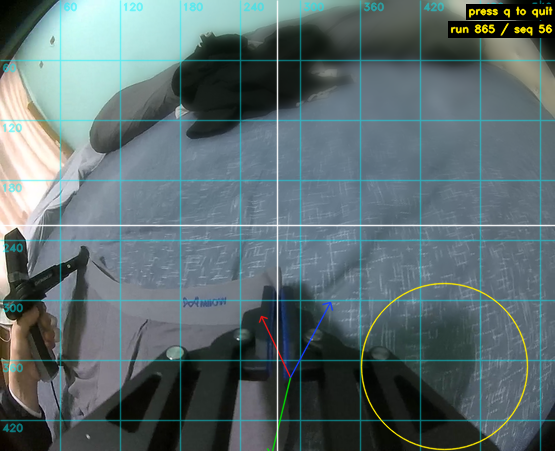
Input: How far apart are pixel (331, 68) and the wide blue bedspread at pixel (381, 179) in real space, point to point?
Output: about 503 millimeters
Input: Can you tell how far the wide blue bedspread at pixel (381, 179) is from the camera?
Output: about 182 millimeters
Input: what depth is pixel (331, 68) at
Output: about 449 millimeters
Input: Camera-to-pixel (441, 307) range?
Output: about 108 millimeters
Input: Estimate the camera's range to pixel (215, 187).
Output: about 259 millimeters
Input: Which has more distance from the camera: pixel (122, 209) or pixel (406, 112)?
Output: pixel (122, 209)
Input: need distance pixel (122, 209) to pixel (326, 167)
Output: about 371 millimeters
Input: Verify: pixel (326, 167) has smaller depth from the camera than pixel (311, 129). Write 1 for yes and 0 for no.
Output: 1
